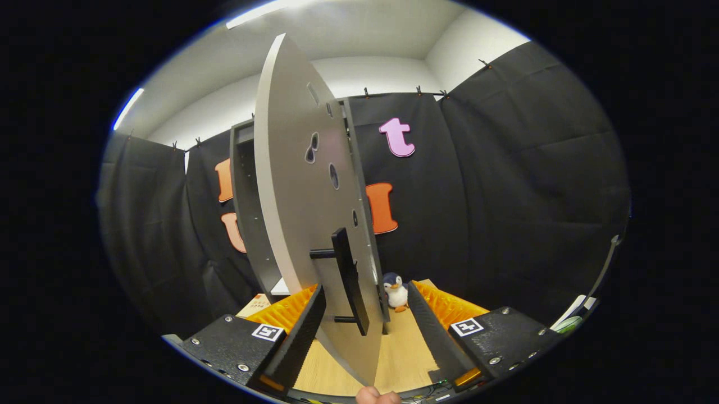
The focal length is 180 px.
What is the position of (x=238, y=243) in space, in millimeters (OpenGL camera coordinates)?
(-734, -225, -870)

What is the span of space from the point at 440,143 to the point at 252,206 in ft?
3.266

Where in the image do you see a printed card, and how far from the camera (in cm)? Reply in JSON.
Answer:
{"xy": [258, 306], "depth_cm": 64.1}

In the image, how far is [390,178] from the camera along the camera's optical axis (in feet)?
3.086

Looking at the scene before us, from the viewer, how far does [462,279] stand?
0.962m

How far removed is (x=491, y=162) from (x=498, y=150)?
0.089 meters

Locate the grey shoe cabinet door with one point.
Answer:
[297, 185]

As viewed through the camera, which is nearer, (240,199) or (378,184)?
(240,199)

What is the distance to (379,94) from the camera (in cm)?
92.7

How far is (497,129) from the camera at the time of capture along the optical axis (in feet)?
2.144

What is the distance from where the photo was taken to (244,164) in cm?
47.2

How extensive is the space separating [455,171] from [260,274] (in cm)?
106.7

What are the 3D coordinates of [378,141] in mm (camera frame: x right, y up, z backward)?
(75, 424, -932)

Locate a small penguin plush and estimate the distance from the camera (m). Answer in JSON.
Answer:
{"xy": [396, 291], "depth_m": 0.675}

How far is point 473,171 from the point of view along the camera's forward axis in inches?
35.55

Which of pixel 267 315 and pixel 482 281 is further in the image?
pixel 482 281

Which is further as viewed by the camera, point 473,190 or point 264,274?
point 473,190

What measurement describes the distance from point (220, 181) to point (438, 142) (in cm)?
133.0

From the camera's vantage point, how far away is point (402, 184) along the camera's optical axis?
3.091ft

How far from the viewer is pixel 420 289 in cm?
12.9
